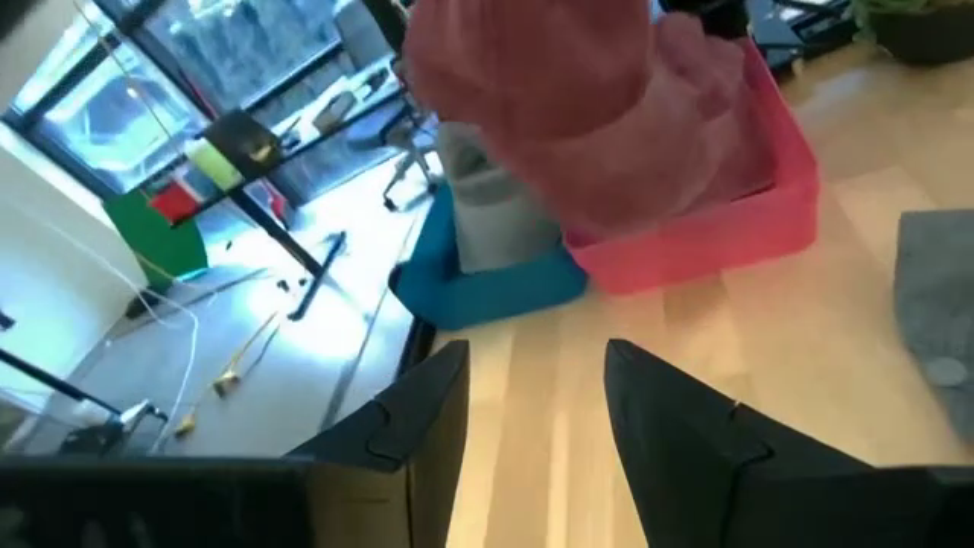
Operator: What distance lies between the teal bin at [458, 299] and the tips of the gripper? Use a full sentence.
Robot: The teal bin sits 14.4 in from the gripper's fingertips.
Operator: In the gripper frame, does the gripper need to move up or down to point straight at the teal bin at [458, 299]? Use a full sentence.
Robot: In the gripper's own frame, pointing straight at the teal bin at [458, 299] requires the gripper to move down.
